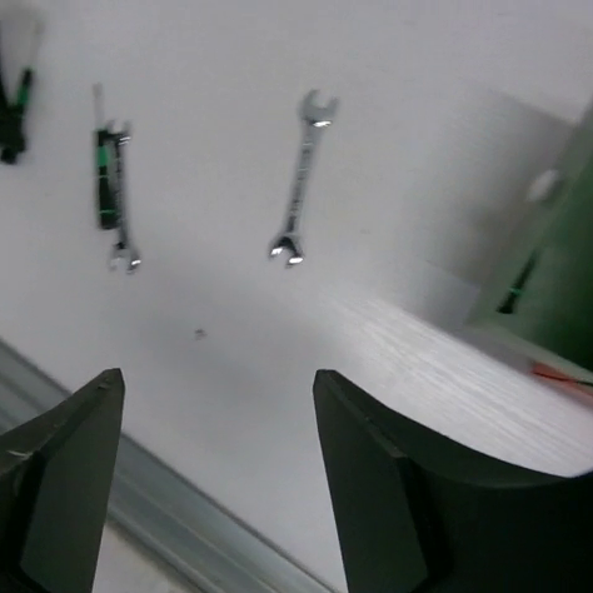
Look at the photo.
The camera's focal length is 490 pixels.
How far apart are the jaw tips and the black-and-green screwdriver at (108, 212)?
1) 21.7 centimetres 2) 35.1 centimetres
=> 2
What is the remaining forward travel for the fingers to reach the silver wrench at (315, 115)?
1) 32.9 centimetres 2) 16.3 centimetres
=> 1
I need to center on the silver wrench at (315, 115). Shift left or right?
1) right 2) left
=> 1
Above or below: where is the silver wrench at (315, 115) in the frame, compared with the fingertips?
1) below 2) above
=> 2
